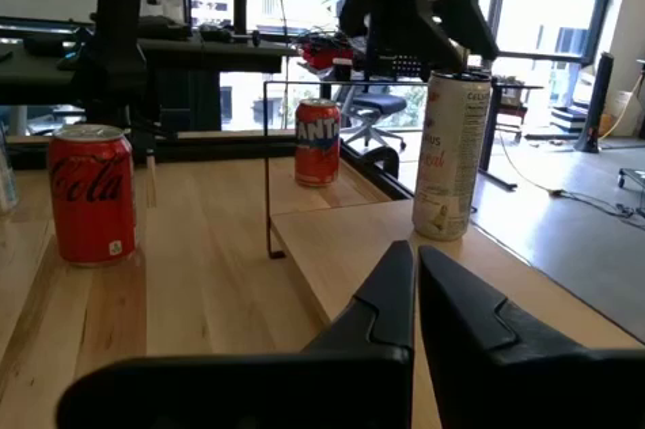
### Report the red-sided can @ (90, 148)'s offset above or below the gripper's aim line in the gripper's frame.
Down 45 mm.

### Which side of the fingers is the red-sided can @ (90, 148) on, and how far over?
Left 260 mm.

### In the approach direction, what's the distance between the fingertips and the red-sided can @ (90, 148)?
Approximately 264 mm.

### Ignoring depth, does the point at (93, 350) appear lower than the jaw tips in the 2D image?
Yes.

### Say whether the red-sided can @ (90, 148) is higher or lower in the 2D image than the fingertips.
Higher.

